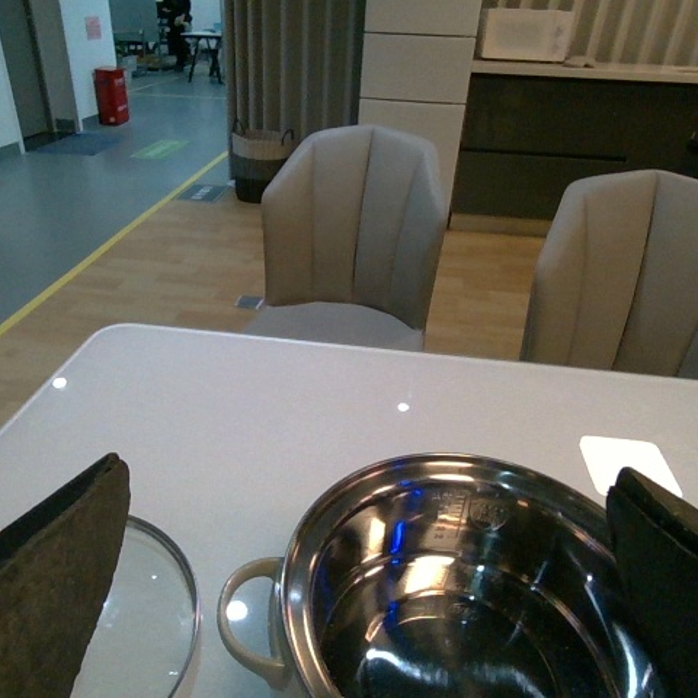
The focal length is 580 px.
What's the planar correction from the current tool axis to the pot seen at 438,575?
8.4 centimetres right; 28.2 centimetres down
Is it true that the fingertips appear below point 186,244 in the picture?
yes
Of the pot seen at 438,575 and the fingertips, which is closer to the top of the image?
the fingertips
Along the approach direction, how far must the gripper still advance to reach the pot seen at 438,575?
21.2 centimetres
